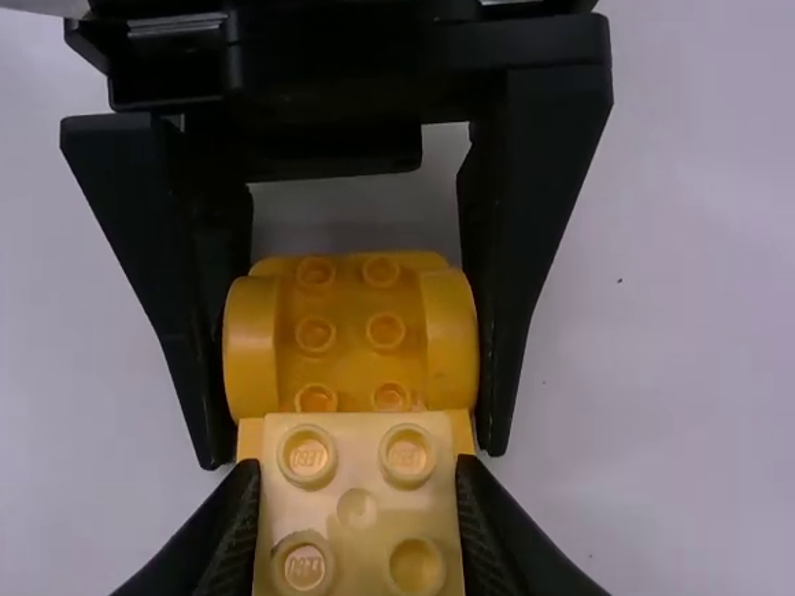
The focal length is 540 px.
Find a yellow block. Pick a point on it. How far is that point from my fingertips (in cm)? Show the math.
Where the fingertips would meet: at (361, 488), depth ≈ 9.5 cm
Yellow block: at (361, 332), depth ≈ 12.3 cm
Forward = object depth − fingertip depth = 12.3 − 9.5 = 2.8 cm
Right of the fingertips ≈ 0.0 cm
Down from the fingertips ≈ -2.5 cm
Total distance = √(forward² + right² + down²) = √(2.8² + 0.0² + (-2.5)²) = 3.8 cm
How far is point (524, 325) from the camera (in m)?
0.112
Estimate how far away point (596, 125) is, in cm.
9.6
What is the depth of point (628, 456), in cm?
13.3
